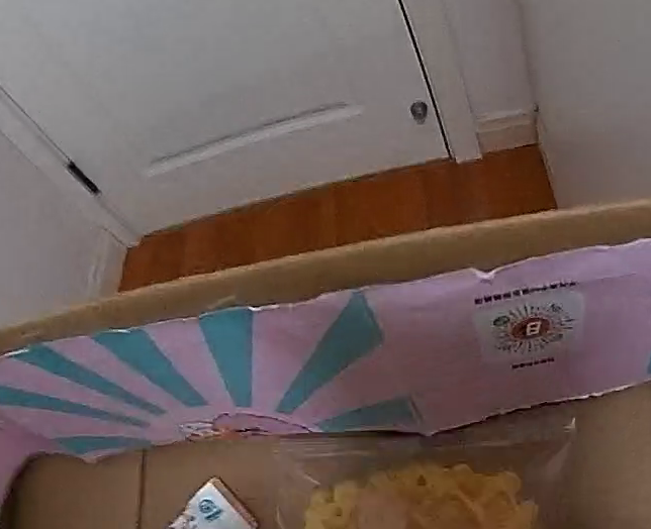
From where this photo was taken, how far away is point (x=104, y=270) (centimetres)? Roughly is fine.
139 centimetres
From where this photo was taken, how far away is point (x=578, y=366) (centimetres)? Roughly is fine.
19 centimetres
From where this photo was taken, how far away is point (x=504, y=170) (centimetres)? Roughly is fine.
122 centimetres
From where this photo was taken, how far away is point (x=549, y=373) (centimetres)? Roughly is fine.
19 centimetres
